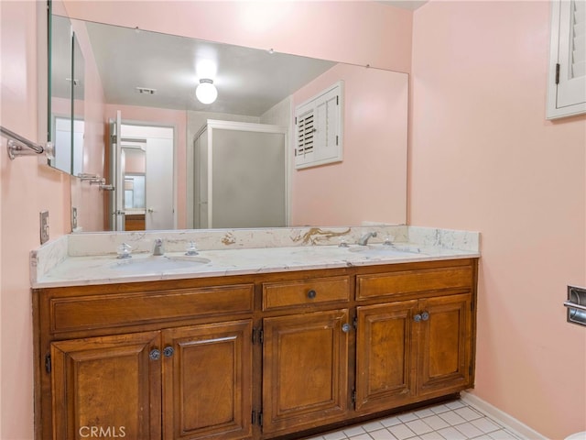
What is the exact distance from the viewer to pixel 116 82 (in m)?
1.84

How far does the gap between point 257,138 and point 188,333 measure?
117cm

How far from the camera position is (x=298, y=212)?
220 centimetres

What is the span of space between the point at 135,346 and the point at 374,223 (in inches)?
62.9

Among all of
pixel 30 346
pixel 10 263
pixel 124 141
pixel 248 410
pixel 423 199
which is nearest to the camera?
pixel 10 263

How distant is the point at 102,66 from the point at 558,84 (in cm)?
213

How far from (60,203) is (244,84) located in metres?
1.12

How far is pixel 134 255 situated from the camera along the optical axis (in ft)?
5.85

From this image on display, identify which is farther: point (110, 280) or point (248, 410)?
point (248, 410)

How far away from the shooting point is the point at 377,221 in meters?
2.38

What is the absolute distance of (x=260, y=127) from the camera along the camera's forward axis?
6.89 feet

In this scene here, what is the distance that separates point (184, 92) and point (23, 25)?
2.95 ft

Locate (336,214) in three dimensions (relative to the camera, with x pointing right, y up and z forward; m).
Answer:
(0.28, 0.03, 2.30)

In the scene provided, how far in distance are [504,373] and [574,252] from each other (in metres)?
0.71

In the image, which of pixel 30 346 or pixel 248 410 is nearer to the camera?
pixel 30 346

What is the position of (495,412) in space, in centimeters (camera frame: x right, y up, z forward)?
(102, -97, 183)

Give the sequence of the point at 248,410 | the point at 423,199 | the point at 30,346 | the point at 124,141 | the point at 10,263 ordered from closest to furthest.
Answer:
the point at 10,263
the point at 30,346
the point at 248,410
the point at 124,141
the point at 423,199

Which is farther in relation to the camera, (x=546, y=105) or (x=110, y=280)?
(x=546, y=105)

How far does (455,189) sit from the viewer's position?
6.75ft

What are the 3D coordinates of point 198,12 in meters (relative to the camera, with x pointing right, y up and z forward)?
(-0.50, 1.09, 1.90)

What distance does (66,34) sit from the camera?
4.85 feet

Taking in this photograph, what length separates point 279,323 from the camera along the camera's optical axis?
60.1 inches

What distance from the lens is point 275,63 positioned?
6.88 ft
